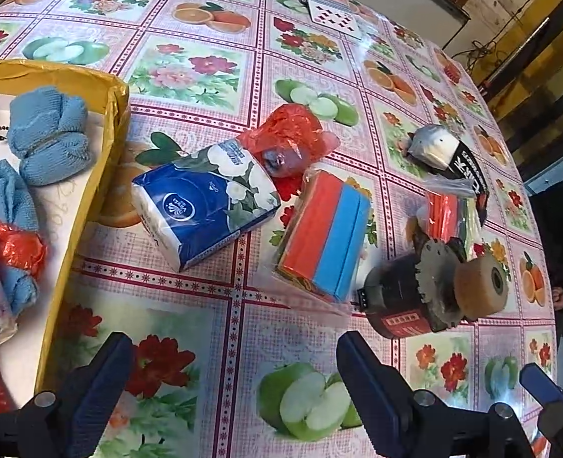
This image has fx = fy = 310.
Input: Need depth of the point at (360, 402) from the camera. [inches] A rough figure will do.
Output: 3
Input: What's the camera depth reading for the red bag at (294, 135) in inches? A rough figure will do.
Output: 8
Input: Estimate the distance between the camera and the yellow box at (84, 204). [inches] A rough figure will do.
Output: 5
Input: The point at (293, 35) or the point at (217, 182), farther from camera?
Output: point at (293, 35)
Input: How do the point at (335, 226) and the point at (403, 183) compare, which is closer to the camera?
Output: point at (335, 226)
